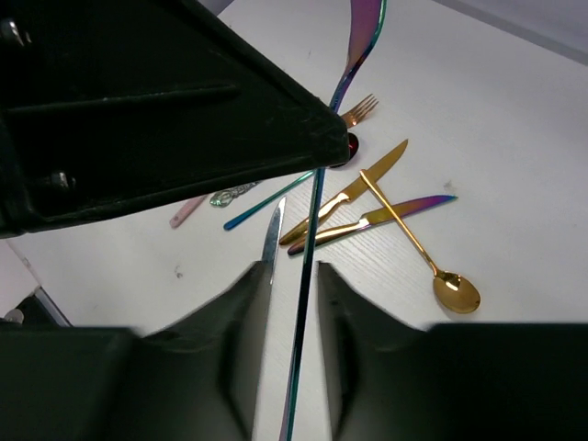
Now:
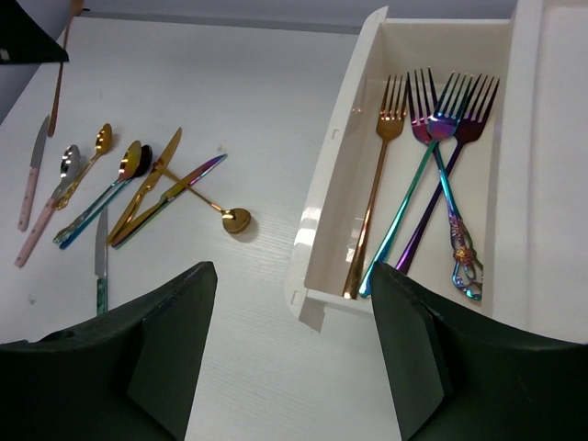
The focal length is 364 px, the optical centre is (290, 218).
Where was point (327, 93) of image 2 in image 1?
out of view
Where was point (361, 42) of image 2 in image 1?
out of view
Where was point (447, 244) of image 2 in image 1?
out of view
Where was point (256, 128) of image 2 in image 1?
[504, 179]
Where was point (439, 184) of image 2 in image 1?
out of view
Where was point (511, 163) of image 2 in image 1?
out of view
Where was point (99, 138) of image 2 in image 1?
hidden
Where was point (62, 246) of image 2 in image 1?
[226, 226]
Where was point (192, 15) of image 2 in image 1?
out of view
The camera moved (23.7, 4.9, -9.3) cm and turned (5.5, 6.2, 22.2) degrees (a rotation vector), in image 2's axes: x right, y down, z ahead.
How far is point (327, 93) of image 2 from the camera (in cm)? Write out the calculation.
In image 1: out of view, so can't triangulate
Estimated depth ≈ 56.3 cm
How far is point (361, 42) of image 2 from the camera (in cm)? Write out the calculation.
In image 1: out of view, so can't triangulate
Estimated depth ≈ 29.8 cm
